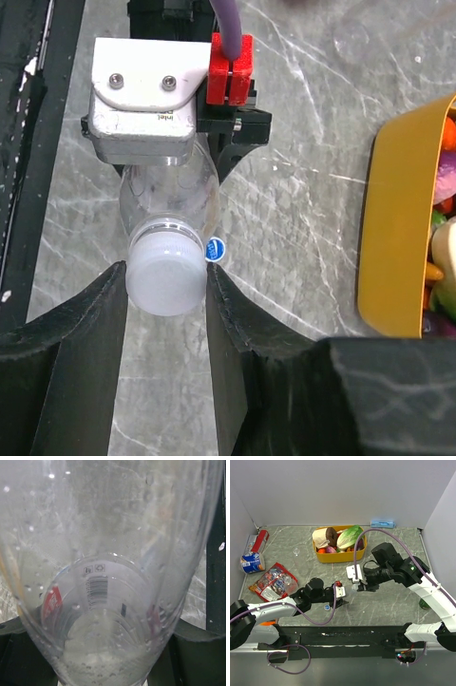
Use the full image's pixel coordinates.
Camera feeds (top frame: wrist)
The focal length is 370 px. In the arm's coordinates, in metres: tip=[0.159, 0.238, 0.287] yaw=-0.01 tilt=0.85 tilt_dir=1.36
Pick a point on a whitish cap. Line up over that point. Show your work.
Whitish cap: at (164, 275)
Spot straight below the gripper: (165, 272)
Error right in the picture ≈ -0.003 m
Error up in the picture ≈ 0.002 m
Picture right, in the arm's axes = (cos(yaw), sin(yaw)) = (cos(-0.01), sin(-0.01)) = (1.000, -0.010)
Picture up, in the arm's axes = (-sin(yaw), cos(yaw)) = (0.010, 1.000)
Move = error right × picture right + error up × picture up = -0.003 × (1.000, -0.010) + 0.002 × (0.010, 1.000) = (-0.003, 0.002) m
Goal = tip + move = (0.159, 0.238) + (-0.003, 0.002) = (0.156, 0.240) m
Length of the move = √((-0.003)² + 0.002²) = 0.004 m
Already lined up (within 0.02 m)? 0.004 < 0.02, so yes
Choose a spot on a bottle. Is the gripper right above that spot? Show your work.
Bottle: at (167, 195)
Spot straight below the gripper: (165, 272)
Error right in the picture ≈ 0.010 m
Error up in the picture ≈ 0.032 m
Picture right, in the arm's axes = (cos(yaw), sin(yaw)) = (cos(-0.01), sin(-0.01)) = (1.000, -0.010)
Picture up, in the arm's axes = (-sin(yaw), cos(yaw)) = (0.010, 1.000)
Move = error right × picture right + error up × picture up = 0.010 × (1.000, -0.010) + 0.032 × (0.010, 1.000) = (0.010, 0.032) m
Goal = tip + move = (0.159, 0.238) + (0.010, 0.032) = (0.169, 0.270) m
Length of the move = √(0.010² + 0.032²) = 0.034 m
Lined up (within 0.02 m)? 0.034 ≥ 0.02, so no
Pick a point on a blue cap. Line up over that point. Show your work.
Blue cap: at (214, 249)
Spot straight below the gripper: (165, 272)
Error right in the picture ≈ 0.107 m
Error up in the picture ≈ -0.022 m, ignoring height (the point only appears above the landing spot because of the viewpoint)
Picture right, in the arm's axes = (cos(yaw), sin(yaw)) = (cos(-0.01), sin(-0.01)) = (1.000, -0.010)
Picture up, in the arm's axes = (-sin(yaw), cos(yaw)) = (0.010, 1.000)
Move = error right × picture right + error up × picture up = 0.107 × (1.000, -0.010) + (-0.022) × (0.010, 1.000) = (0.107, -0.023) m
Goal = tip + move = (0.159, 0.238) + (0.107, -0.023) = (0.266, 0.215) m
Length of the move = √(0.107² + (-0.023)²) = 0.109 m
Already lined up (within 0.02 m)? 0.109 ≥ 0.02, so no
